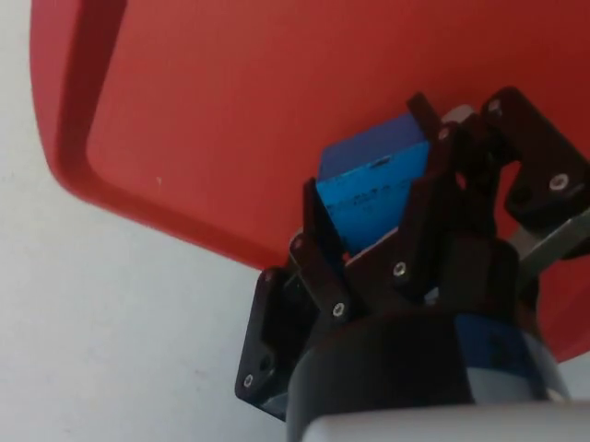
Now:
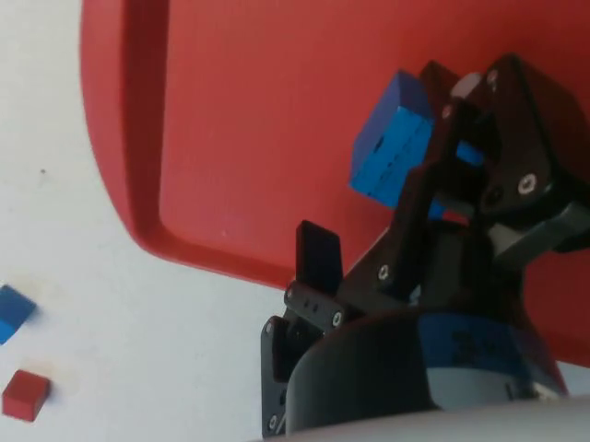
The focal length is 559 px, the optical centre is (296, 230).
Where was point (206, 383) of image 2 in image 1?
[101, 355]
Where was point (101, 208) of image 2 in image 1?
[14, 132]
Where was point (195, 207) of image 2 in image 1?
[130, 145]
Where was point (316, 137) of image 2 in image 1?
[282, 84]
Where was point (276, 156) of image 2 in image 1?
[234, 98]
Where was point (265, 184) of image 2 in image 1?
[216, 129]
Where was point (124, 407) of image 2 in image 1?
out of view
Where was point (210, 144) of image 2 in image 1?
[162, 73]
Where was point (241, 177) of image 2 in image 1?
[191, 117]
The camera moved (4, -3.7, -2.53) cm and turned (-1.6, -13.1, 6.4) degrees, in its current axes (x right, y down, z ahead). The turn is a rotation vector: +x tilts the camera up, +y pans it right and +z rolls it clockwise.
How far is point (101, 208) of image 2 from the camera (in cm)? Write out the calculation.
Match in image 1: (14, 132)
Lens distortion: small
With the camera's turn undone = (14, 132) rotated by (1.6, 13.1, -6.4) degrees = (150, 147)
Shift in y = 147 - 208 = -61 px
Pixels from centre = 147 - 230 = -83 px
Depth = (focal length * move down - pixels from centre * move ahead) / shift = (559 * (-3.7) - (-83) * (-2.53)) / (-61) = (-2068.3 - 209.99) / (-61) = -2278.29 / (-61) = 37.3 cm
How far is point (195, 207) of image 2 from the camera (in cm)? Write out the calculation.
Match in image 1: (130, 145)
Lens distortion: small
With the camera's turn undone = (130, 145) rotated by (1.6, 13.1, -6.4) degrees = (253, 144)
Shift in y = 144 - 207 = -63 px
Pixels from centre = 144 - 230 = -86 px
Depth = (focal length * move down - pixels from centre * move ahead) / shift = (559 * (-3.7) - (-86) * (-2.53)) / (-63) = (-2068.3 - 217.58) / (-63) = -2285.88 / (-63) = 36.3 cm
